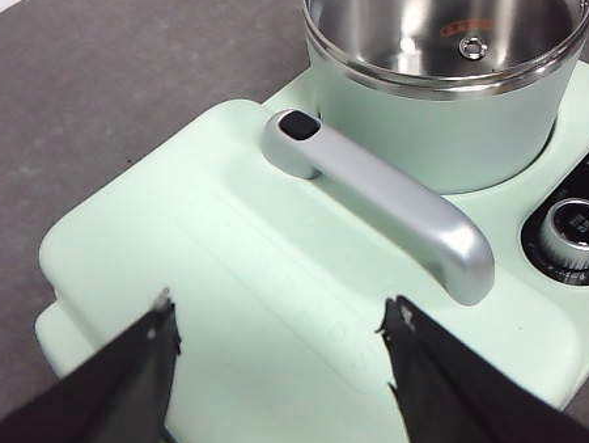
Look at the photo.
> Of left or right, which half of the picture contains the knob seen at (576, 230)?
right
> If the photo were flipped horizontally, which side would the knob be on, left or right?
left
